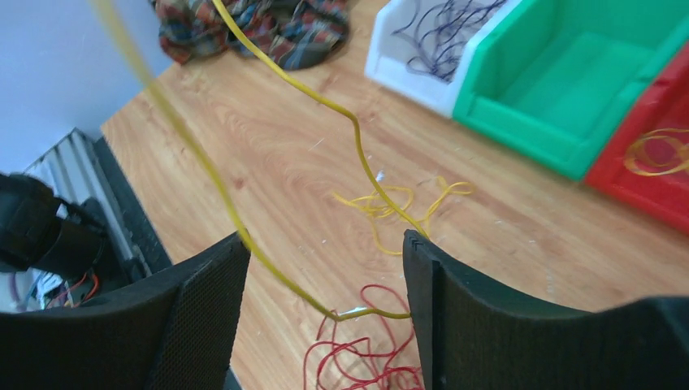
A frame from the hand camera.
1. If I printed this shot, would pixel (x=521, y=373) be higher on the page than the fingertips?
No
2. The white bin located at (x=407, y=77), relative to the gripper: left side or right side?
Right
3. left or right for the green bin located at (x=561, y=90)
Right
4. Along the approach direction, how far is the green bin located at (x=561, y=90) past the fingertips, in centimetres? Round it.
21 centimetres
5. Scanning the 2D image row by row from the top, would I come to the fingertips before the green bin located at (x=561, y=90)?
No
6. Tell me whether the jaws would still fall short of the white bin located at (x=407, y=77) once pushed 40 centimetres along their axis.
No
